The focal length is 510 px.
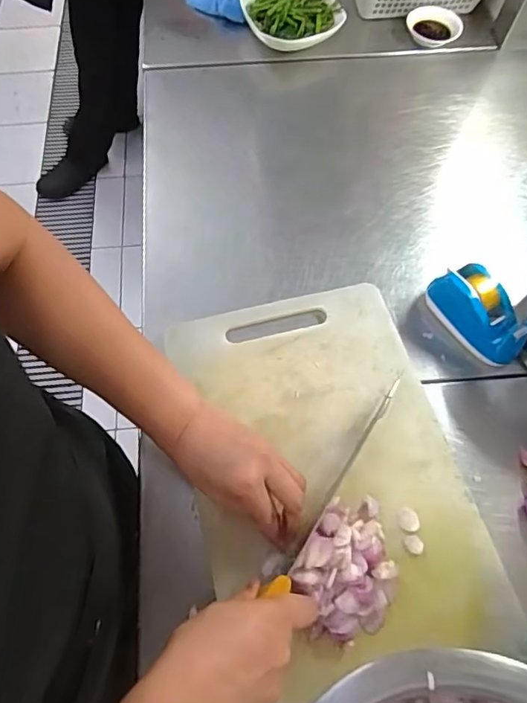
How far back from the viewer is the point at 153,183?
27.27 inches

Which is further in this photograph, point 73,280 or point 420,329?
point 420,329

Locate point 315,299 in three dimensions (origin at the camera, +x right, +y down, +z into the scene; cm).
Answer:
(6.0, -6.6, 60.9)

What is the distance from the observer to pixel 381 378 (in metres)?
0.580

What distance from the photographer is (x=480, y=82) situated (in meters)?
0.775

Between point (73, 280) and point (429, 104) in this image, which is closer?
point (73, 280)

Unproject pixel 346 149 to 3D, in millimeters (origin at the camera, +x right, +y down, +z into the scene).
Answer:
(120, -296, 721)

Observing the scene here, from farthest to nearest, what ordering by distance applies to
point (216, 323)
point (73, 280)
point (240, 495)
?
1. point (216, 323)
2. point (240, 495)
3. point (73, 280)

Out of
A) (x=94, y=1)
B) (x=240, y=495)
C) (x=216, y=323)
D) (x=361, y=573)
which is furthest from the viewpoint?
(x=94, y=1)

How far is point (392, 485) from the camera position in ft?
1.758

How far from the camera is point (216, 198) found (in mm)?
686

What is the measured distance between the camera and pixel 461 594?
0.504m

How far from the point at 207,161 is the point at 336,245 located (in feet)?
0.750

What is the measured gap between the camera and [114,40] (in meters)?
1.462

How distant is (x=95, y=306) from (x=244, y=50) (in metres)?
0.606

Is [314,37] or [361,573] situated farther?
[314,37]

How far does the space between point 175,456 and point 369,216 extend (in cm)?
40.1

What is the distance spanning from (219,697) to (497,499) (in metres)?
0.324

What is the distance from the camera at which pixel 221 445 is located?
0.461m

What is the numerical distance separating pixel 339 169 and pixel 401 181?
0.086 m

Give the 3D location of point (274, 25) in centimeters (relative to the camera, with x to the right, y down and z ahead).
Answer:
(1.8, -51.0, 74.2)

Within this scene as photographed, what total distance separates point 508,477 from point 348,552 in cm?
19.2

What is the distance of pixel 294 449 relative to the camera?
547 mm
